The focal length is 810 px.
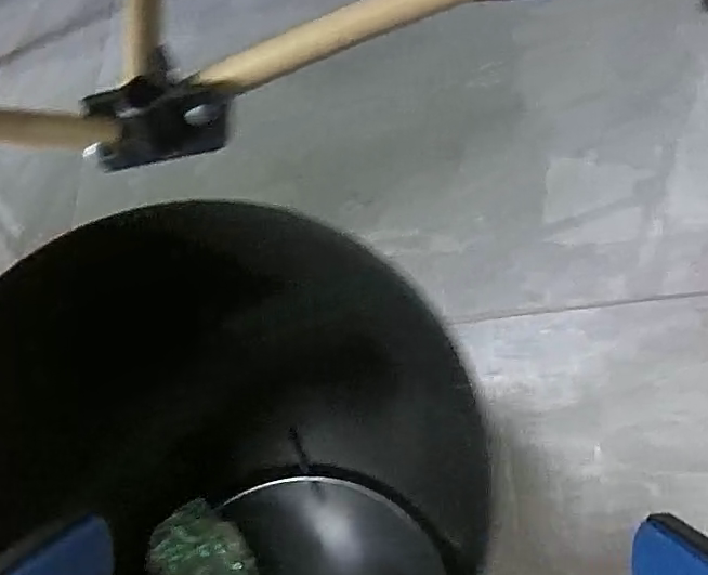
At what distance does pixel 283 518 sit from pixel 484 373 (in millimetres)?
169

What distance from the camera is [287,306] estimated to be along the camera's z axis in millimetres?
338

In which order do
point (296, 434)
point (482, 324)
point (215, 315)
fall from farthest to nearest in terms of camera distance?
1. point (482, 324)
2. point (296, 434)
3. point (215, 315)

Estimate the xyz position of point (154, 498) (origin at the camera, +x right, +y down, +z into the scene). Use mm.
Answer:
(-116, 121, 444)

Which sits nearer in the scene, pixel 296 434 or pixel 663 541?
pixel 663 541

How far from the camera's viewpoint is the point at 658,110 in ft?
2.15

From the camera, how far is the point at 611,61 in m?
0.69

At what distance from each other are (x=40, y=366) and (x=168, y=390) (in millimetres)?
82

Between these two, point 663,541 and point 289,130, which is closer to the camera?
point 663,541

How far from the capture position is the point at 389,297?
0.28 meters

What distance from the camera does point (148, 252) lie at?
0.31m

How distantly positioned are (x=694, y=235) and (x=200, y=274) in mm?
418

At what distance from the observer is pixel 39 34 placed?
814 millimetres

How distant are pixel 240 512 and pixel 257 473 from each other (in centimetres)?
2.8

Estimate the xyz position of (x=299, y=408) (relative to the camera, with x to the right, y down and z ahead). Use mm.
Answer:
(-29, 65, 429)

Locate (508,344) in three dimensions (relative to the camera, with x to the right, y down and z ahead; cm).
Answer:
(10.8, 4.0, 55.6)

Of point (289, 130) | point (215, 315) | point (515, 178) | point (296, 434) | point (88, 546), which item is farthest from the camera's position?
point (289, 130)

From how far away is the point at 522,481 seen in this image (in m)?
0.50

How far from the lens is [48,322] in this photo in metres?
0.31

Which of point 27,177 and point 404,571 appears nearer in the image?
point 404,571

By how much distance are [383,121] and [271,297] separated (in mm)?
378

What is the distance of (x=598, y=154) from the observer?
636mm

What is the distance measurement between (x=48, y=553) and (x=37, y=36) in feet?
2.73
